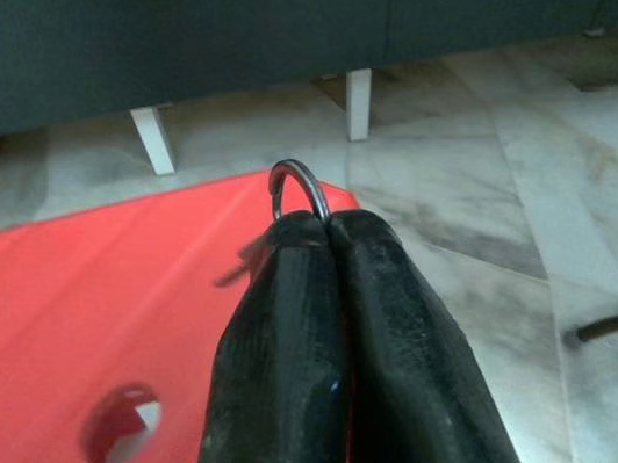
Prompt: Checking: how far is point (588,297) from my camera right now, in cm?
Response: From the viewpoint of this photo, point (588,297) is 71.9 cm away.

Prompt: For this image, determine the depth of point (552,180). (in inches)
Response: The range from the camera to point (552,180) is 34.4 in.

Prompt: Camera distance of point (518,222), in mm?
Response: Looking through the camera, point (518,222) is about 816 mm away.

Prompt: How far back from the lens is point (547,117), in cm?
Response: Point (547,117) sits 98.7 cm from the camera.

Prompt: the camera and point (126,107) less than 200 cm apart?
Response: Yes

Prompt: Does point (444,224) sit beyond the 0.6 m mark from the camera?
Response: Yes

